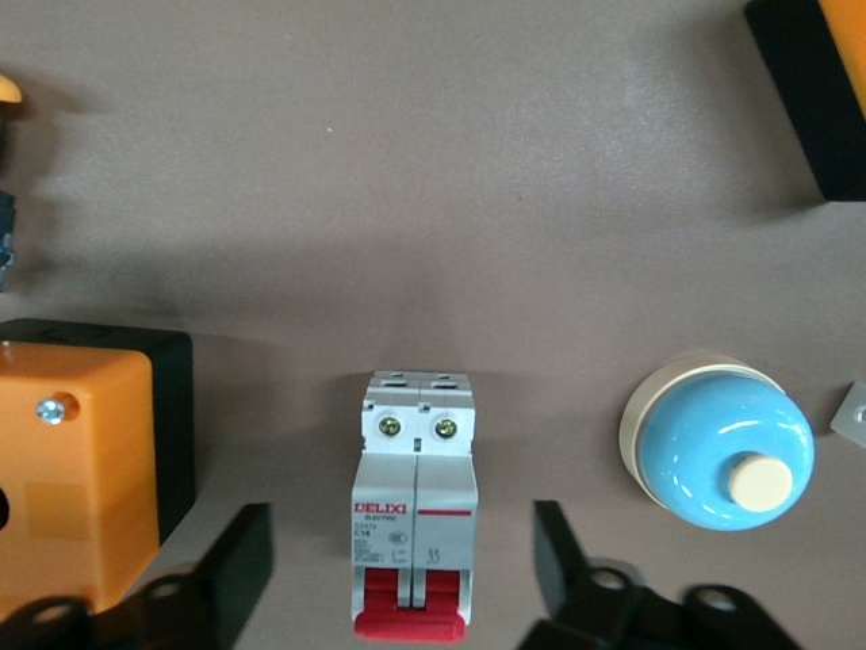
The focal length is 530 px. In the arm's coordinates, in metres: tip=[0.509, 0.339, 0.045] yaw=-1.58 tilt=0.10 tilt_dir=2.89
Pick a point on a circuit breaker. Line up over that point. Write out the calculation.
Circuit breaker: at (416, 490)
Where the gripper would land: (401, 517)
Gap right in the image ≈ 0.005 m
Gap up in the image ≈ 0.016 m
Image right, in the arm's axes = (cos(yaw), sin(yaw)) = (cos(-1.58), sin(-1.58)) = (-0.009, -1.000)
Image up, in the arm's axes = (-sin(yaw), cos(yaw)) = (1.000, -0.009)
Move = gap right * image right + gap up * image up = 0.005 * (-0.009, -1.000) + 0.016 * (1.000, -0.009) = (0.016, -0.005) m
Target = tip + move = (0.509, 0.339) + (0.016, -0.005) = (0.525, 0.334) m
Length of the move = sqrt(0.016^2 + (-0.005)^2) = 0.017 m
Lined up already (within 0.02 m)? 0.017 < 0.02, so yes
